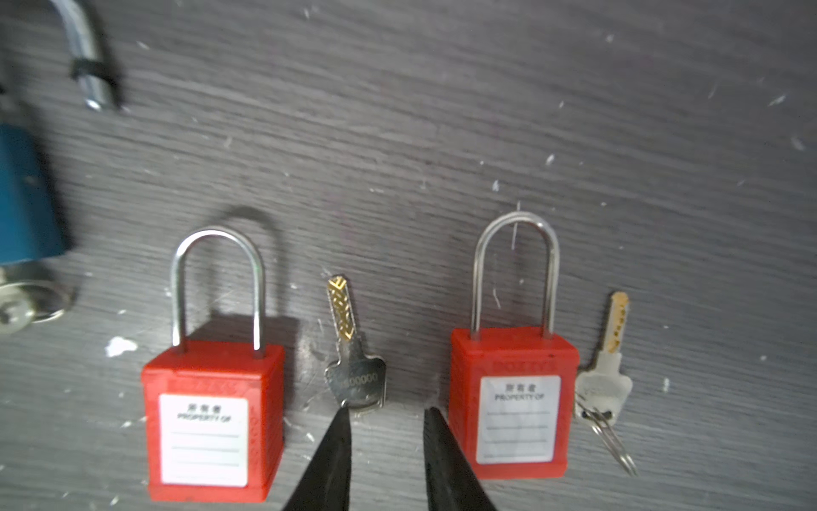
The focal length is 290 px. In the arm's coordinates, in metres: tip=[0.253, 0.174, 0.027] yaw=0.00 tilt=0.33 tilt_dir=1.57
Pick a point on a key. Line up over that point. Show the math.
Key: at (355, 375)
Spot straight below the gripper: (386, 386)
Gap right in the picture ≈ -0.012 m
Gap up in the picture ≈ 0.004 m
Picture right, in the arm's axes = (cos(yaw), sin(yaw)) = (cos(0.00), sin(0.00)) = (1.000, 0.000)
Picture up, in the arm's axes = (-sin(yaw), cos(yaw)) = (0.000, 1.000)
Move = gap right * picture right + gap up * picture up = -0.012 * (1.000, 0.000) + 0.004 * (0.000, 1.000) = (-0.012, 0.004) m
Goal = tip + move = (0.253, 0.174) + (-0.012, 0.004) = (0.241, 0.178) m
Distance to move = sqrt((-0.012)^2 + 0.004^2) = 0.013 m
Lined up before the move (within 0.02 m)? 0.013 < 0.02, so yes
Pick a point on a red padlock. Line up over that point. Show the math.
Red padlock: at (214, 386)
Spot straight below the gripper: (386, 386)
Gap right in the picture ≈ -0.055 m
Gap up in the picture ≈ 0.012 m
Picture right, in the arm's axes = (cos(yaw), sin(yaw)) = (cos(0.00), sin(0.00)) = (1.000, 0.000)
Picture up, in the arm's axes = (-sin(yaw), cos(yaw)) = (0.000, 1.000)
Move = gap right * picture right + gap up * picture up = -0.055 * (1.000, 0.000) + 0.012 * (0.000, 1.000) = (-0.055, 0.012) m
Goal = tip + move = (0.253, 0.174) + (-0.055, 0.012) = (0.198, 0.186) m
Distance to move = sqrt((-0.055)^2 + 0.012^2) = 0.056 m
Lined up before the move (within 0.02 m)? 0.056 >= 0.02, so no
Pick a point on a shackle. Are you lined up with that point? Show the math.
Shackle: at (520, 217)
Spot straight below the gripper: (386, 386)
Gap right in the picture ≈ 0.045 m
Gap up in the picture ≈ 0.062 m
Picture right, in the arm's axes = (cos(yaw), sin(yaw)) = (cos(0.00), sin(0.00)) = (1.000, 0.000)
Picture up, in the arm's axes = (-sin(yaw), cos(yaw)) = (0.000, 1.000)
Move = gap right * picture right + gap up * picture up = 0.045 * (1.000, 0.000) + 0.062 * (0.000, 1.000) = (0.045, 0.062) m
Goal = tip + move = (0.253, 0.174) + (0.045, 0.062) = (0.298, 0.236) m
Distance to move = sqrt(0.045^2 + 0.062^2) = 0.077 m
Lined up (within 0.02 m)? 0.077 >= 0.02, so no
